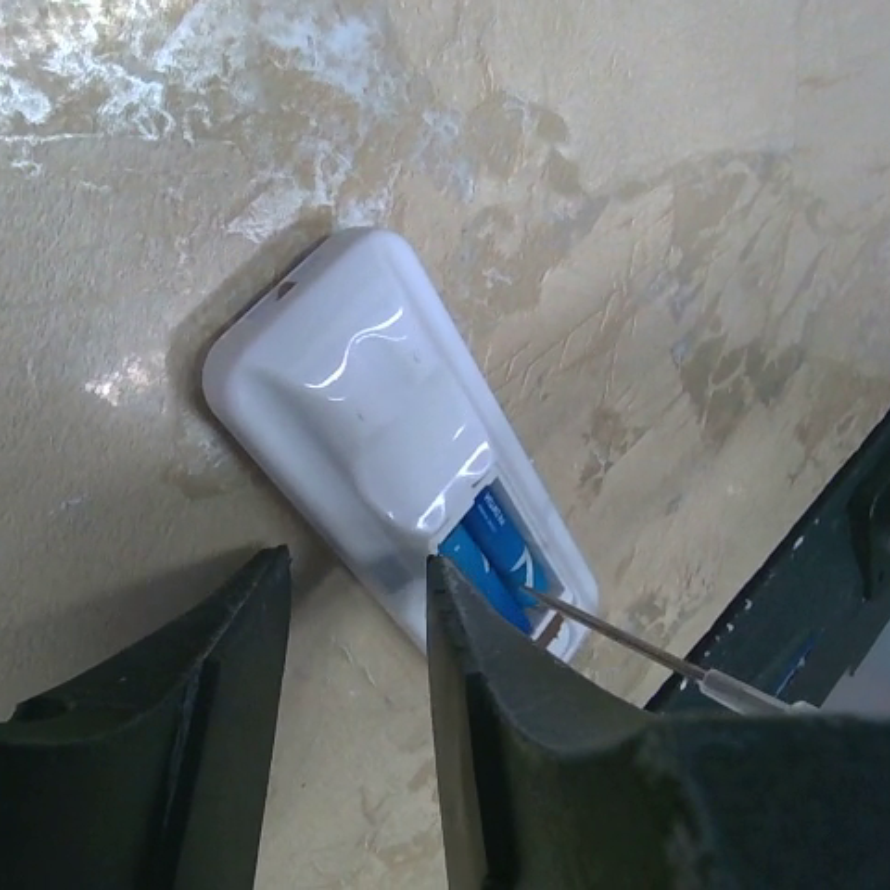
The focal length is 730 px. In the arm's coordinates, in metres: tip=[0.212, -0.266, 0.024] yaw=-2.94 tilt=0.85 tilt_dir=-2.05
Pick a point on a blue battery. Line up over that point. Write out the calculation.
Blue battery: at (488, 523)
Spot straight below the gripper: (355, 570)
Gap right in the image: about 0.034 m
Gap up in the image: about 0.005 m
Image right, in the arm's axes = (cos(yaw), sin(yaw)) = (cos(-2.94), sin(-2.94)) = (-0.980, -0.200)
Image up, in the arm's axes = (-sin(yaw), cos(yaw)) = (0.200, -0.980)
Move = gap right * image right + gap up * image up = 0.034 * (-0.980, -0.200) + 0.005 * (0.200, -0.980) = (-0.032, -0.012) m
Goal = tip + move = (0.212, -0.266) + (-0.032, -0.012) = (0.180, -0.278) m
Distance to move = sqrt((-0.032)^2 + (-0.012)^2) = 0.034 m
Lined up already (within 0.02 m)? 0.034 >= 0.02, so no
